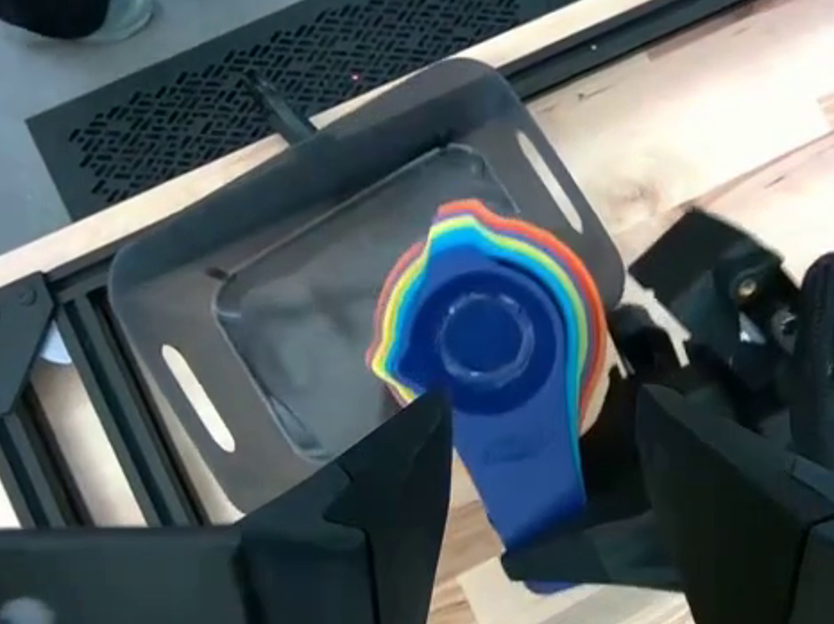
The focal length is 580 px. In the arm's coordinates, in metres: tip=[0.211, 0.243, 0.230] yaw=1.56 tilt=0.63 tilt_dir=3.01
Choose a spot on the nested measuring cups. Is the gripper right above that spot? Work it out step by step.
Nested measuring cups: pixel (494, 333)
Spot straight below the gripper: (499, 441)
Error right in the image ≈ -0.002 m
Error up in the image ≈ 0.034 m
Image right, in the arm's axes = (cos(yaw), sin(yaw)) = (cos(1.56), sin(1.56)) = (0.011, 1.000)
Image up, in the arm's axes = (-sin(yaw), cos(yaw)) = (-1.000, 0.011)
Move = error right × image right + error up × image up = -0.002 × (0.011, 1.000) + 0.034 × (-1.000, 0.011) = (-0.034, -0.002) m
New position = tip + move = (0.211, 0.243) + (-0.034, -0.002) = (0.177, 0.241) m
Length of the move = √((-0.034)² + (-0.002)²) = 0.034 m
Lined up (within 0.02 m)? 0.034 ≥ 0.02, so no
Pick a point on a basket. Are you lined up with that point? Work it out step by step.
Basket: pixel (272, 324)
Spot straight below the gripper: (499, 441)
Error right in the image ≈ -0.114 m
Error up in the image ≈ 0.072 m
Image right, in the arm's axes = (cos(yaw), sin(yaw)) = (cos(1.56), sin(1.56)) = (0.011, 1.000)
Image up, in the arm's axes = (-sin(yaw), cos(yaw)) = (-1.000, 0.011)
Move = error right × image right + error up × image up = -0.114 × (0.011, 1.000) + 0.072 × (-1.000, 0.011) = (-0.073, -0.113) m
New position = tip + move = (0.211, 0.243) + (-0.073, -0.113) = (0.138, 0.130) m
Length of the move = √((-0.073)² + (-0.113)²) = 0.135 m
Lined up (within 0.02 m)? 0.135 ≥ 0.02, so no
